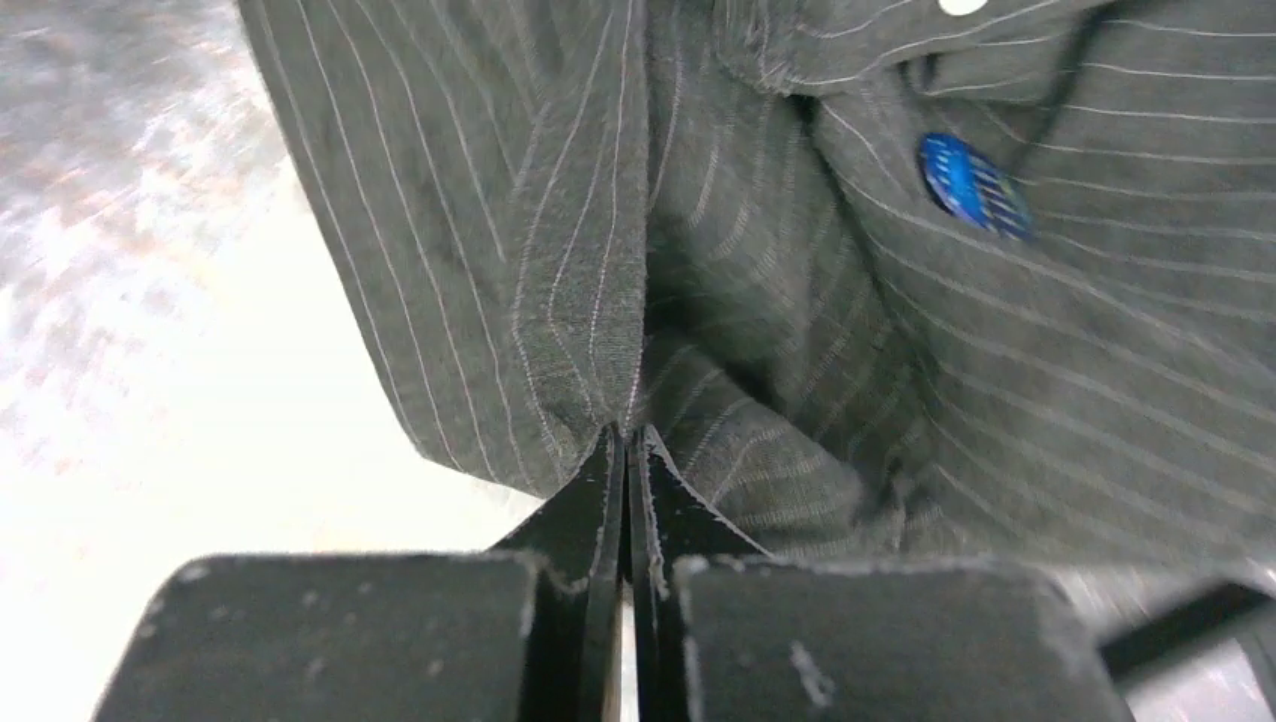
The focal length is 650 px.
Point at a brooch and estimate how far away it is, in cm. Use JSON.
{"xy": [975, 184], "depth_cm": 20.8}
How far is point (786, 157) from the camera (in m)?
0.207
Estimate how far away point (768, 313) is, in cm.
20.2
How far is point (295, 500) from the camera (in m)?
0.215
